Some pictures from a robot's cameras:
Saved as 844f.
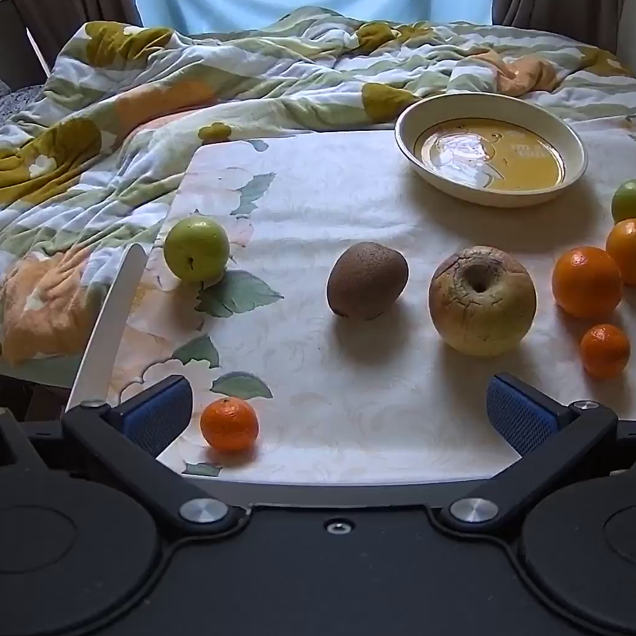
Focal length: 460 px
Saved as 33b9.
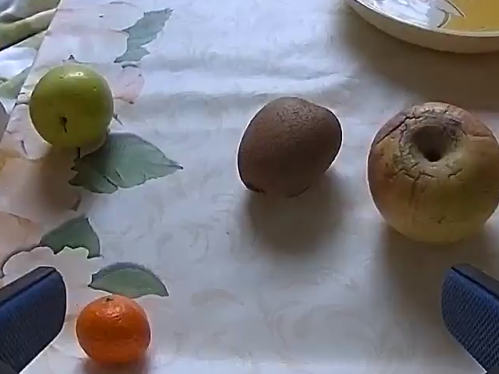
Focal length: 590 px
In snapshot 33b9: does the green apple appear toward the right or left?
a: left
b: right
a
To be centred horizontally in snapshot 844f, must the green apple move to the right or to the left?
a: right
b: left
a
